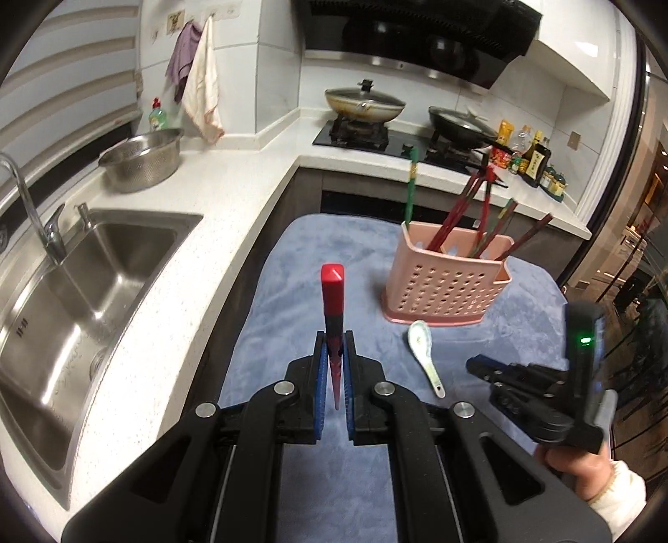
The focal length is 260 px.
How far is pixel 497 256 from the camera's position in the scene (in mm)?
356

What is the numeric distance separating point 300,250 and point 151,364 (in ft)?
1.115

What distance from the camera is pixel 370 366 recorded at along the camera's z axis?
0.089 meters

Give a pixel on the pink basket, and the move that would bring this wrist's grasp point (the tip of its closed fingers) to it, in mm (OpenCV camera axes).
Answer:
(446,288), offset (152, -11, 194)

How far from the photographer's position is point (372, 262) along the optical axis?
481mm

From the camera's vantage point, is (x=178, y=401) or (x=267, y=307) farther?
(x=267, y=307)

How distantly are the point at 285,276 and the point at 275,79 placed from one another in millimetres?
748

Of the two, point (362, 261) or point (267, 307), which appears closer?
point (267, 307)

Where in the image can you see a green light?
(586, 340)

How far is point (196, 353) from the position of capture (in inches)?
11.06

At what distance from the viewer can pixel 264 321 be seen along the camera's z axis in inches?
14.55

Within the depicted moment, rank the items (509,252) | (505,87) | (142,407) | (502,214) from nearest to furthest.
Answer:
(142,407) → (509,252) → (502,214) → (505,87)

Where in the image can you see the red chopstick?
(332, 300)

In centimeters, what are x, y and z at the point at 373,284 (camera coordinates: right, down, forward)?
(6.6, 2.2, 44.0)

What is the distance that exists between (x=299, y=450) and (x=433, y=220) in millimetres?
830

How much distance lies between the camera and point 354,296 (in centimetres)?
41.5

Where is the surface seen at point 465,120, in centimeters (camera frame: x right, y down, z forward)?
(53.1, -60.8, 81.2)

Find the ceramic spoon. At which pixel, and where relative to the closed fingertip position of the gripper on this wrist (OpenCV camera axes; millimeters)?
[425, 351], offset (131, 80, 210)

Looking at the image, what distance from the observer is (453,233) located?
1.097 feet

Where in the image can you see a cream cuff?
(618, 497)

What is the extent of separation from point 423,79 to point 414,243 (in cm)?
111.5

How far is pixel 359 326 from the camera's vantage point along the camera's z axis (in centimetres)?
37.4
